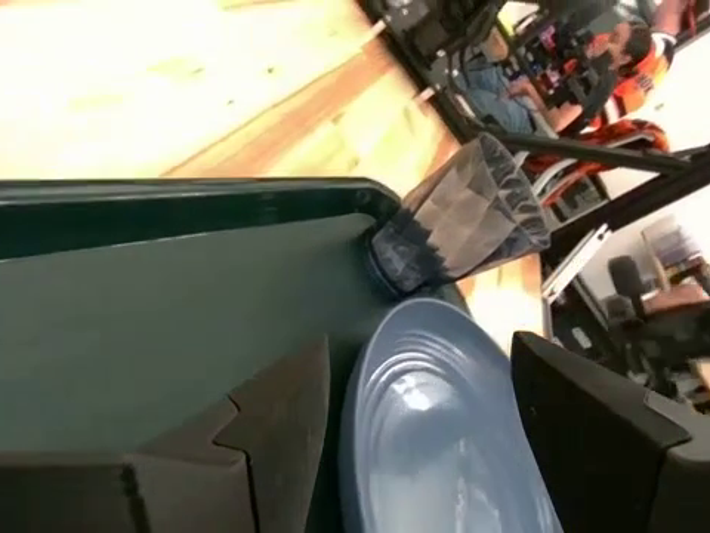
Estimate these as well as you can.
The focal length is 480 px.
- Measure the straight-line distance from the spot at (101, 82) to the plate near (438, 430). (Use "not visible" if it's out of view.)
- 294 mm.
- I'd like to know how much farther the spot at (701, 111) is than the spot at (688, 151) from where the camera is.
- 2956 mm.
